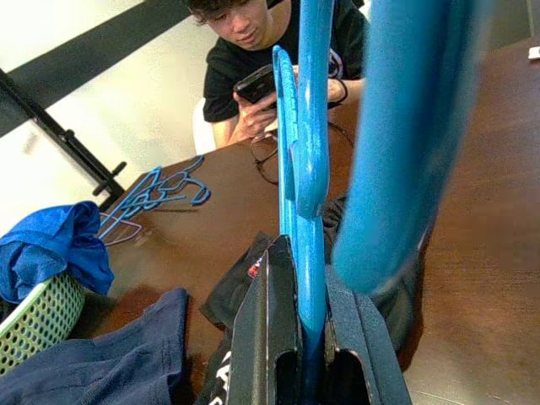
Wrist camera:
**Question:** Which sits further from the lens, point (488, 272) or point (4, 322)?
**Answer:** Point (4, 322).

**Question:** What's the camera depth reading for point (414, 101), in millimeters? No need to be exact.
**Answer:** 45 mm.

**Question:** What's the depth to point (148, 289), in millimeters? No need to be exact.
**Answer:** 466 mm.

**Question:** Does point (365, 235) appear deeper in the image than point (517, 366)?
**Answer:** No.

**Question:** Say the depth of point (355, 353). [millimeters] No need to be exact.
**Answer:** 63 mm.

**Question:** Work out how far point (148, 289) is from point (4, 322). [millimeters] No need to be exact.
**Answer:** 160 mm.

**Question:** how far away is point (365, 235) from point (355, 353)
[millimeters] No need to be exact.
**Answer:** 24 mm.

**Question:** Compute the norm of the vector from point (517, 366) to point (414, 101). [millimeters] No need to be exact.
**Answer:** 213 mm.

